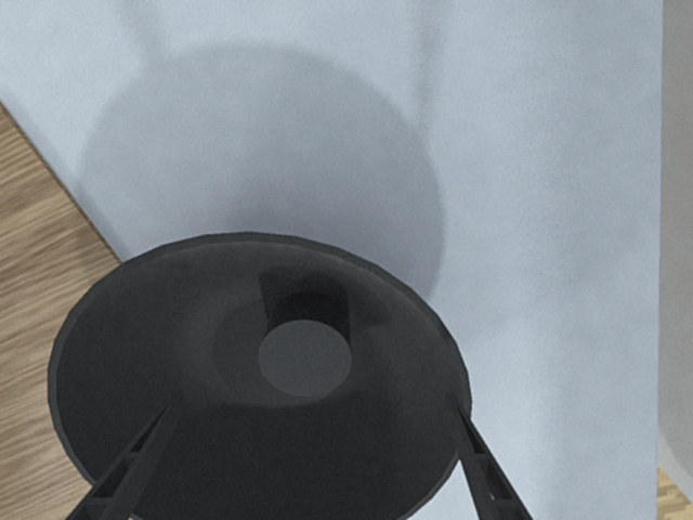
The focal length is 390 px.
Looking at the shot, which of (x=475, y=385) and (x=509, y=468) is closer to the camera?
(x=475, y=385)

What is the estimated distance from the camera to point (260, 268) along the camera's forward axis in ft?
0.507

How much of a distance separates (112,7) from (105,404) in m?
0.145

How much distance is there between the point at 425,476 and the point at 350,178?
125mm

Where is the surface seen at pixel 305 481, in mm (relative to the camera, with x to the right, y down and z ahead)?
(-19, 106, 185)

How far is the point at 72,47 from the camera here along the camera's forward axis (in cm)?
13.6

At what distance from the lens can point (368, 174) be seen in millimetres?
155

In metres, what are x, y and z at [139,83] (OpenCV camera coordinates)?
(-0.075, -0.064, 0.141)

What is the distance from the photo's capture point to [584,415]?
8.11 inches

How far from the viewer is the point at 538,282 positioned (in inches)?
6.88

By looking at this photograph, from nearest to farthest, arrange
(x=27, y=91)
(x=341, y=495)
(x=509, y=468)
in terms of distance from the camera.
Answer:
1. (x=27, y=91)
2. (x=341, y=495)
3. (x=509, y=468)

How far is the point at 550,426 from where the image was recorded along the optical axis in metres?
0.209

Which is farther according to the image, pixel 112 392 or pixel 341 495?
pixel 341 495

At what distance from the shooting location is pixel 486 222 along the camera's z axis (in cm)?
16.4

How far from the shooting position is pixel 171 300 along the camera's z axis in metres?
0.154

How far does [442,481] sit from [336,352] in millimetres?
66

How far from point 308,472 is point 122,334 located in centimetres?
10.7

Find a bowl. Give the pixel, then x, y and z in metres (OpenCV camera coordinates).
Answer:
[233, 410], at (-0.055, 0.073, 0.190)
